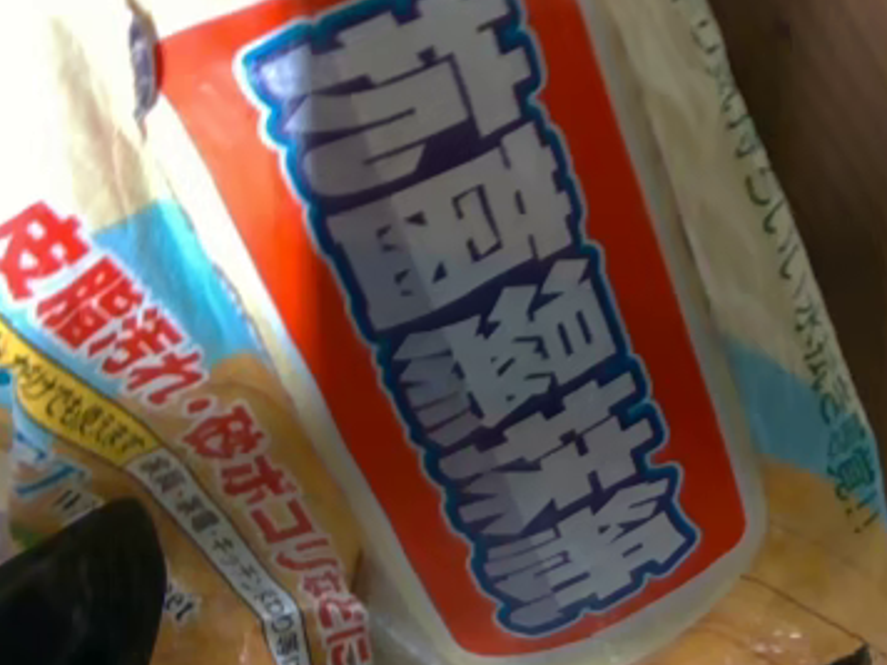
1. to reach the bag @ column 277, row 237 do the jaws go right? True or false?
False
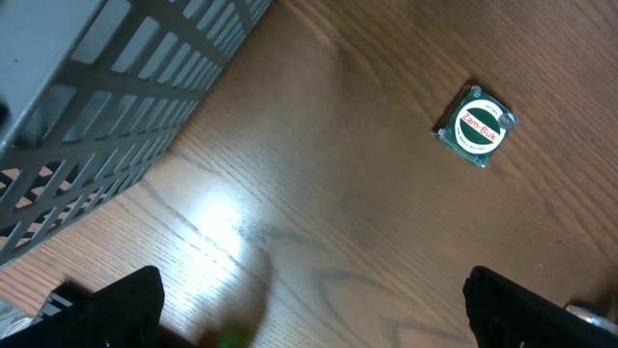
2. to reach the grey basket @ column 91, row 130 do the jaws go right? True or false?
False
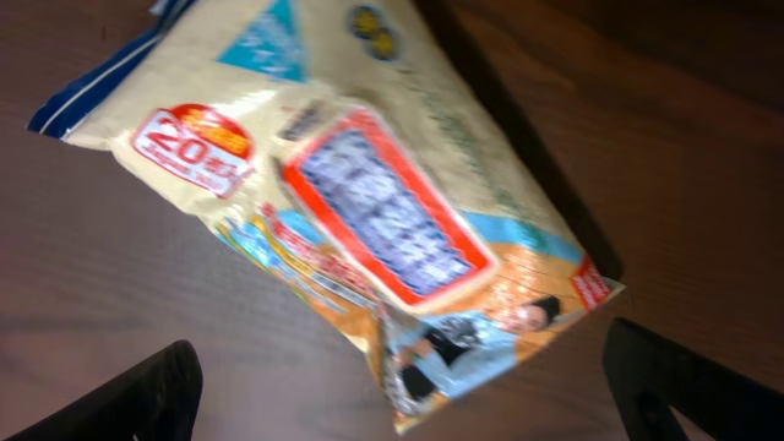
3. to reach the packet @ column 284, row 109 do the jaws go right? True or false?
False
